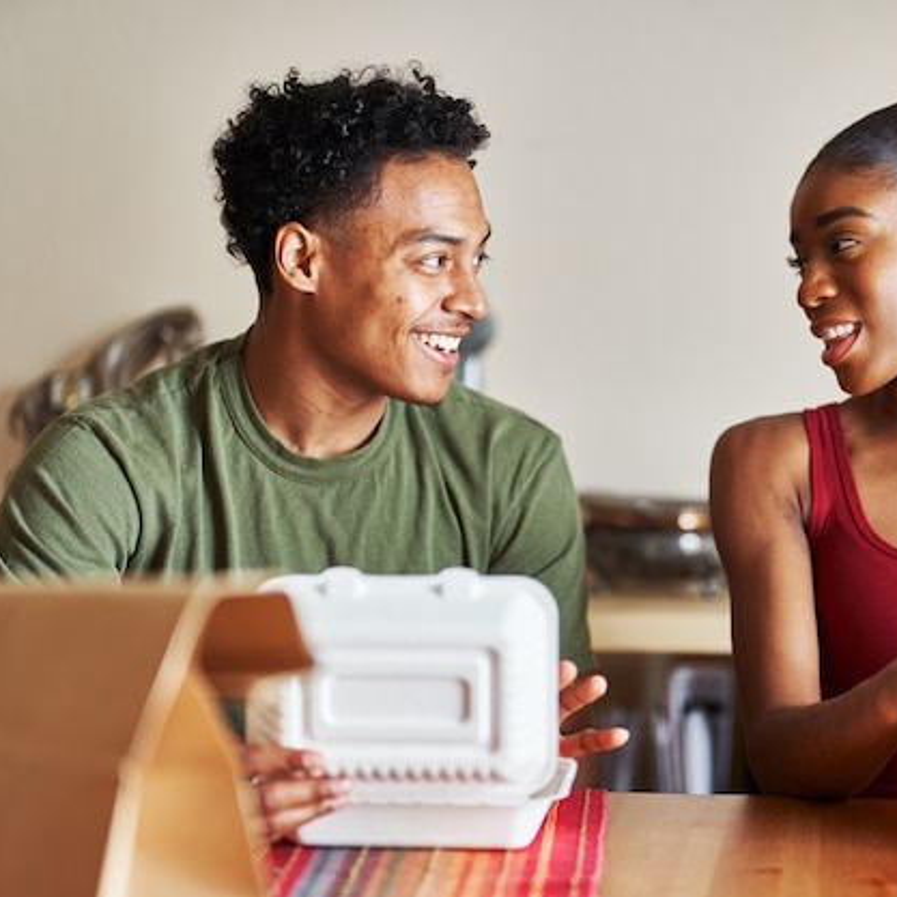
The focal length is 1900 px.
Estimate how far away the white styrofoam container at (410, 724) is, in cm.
122.9
